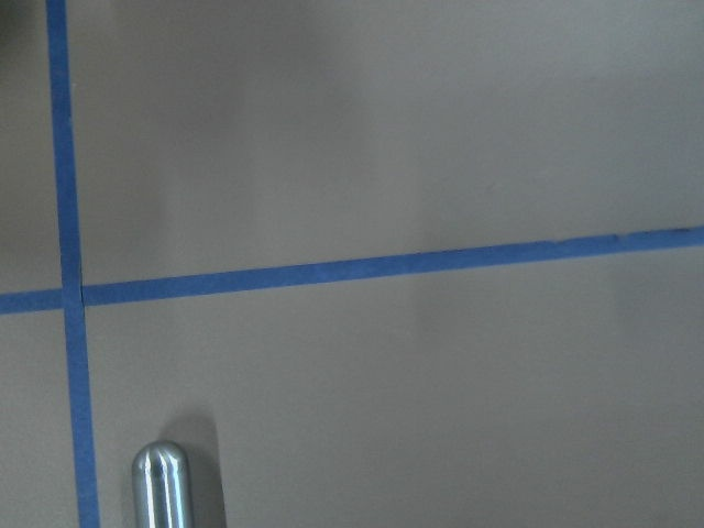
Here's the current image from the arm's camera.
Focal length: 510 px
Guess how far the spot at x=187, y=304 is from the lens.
Depth: 24.7 centimetres.
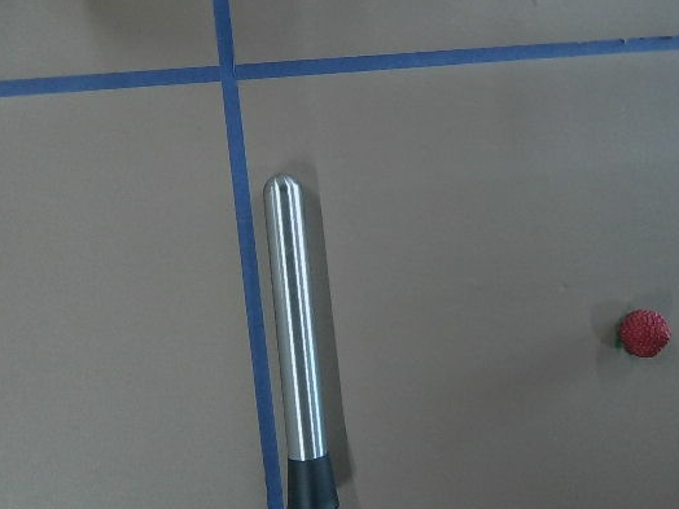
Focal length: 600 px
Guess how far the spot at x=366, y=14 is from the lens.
Depth: 38.7 centimetres.
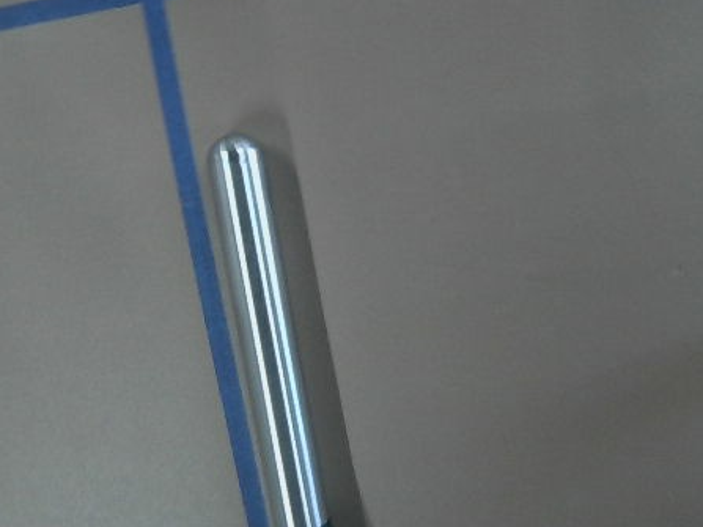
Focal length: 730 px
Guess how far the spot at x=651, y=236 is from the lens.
Depth: 31.7 centimetres.
